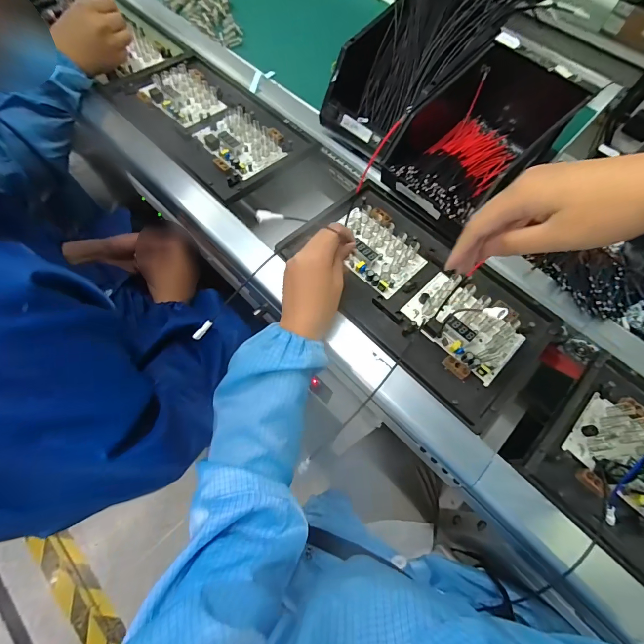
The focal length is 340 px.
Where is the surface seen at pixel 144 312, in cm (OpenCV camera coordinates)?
(-29.3, -1.6, 55.9)

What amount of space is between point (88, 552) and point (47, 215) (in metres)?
0.903

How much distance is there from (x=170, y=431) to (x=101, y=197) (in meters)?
0.657

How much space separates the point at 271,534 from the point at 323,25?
884 millimetres

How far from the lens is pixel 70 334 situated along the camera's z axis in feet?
0.980

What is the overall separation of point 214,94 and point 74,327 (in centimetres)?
51.0

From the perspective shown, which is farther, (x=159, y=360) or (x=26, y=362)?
(x=159, y=360)

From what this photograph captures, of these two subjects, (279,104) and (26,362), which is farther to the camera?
(279,104)

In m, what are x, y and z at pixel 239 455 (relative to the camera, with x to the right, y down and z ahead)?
(-0.081, 0.131, 0.331)

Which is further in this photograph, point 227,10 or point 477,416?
point 227,10

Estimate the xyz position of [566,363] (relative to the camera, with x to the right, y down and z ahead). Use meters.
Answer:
(0.365, 0.062, 0.504)

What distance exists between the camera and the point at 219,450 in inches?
13.65

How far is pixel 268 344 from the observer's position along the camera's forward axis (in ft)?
1.134

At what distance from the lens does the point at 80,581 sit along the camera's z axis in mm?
903

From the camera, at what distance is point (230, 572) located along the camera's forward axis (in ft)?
0.834

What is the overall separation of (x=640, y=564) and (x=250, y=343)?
1.456 ft

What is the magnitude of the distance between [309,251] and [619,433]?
0.402 m

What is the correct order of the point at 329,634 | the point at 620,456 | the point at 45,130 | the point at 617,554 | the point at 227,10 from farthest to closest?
the point at 227,10 → the point at 45,130 → the point at 620,456 → the point at 617,554 → the point at 329,634

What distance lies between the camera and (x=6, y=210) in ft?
1.810

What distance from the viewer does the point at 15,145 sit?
0.542m

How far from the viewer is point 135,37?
0.657 meters

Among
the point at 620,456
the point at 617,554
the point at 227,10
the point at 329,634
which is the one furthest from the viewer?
the point at 227,10

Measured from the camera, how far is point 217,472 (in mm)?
328
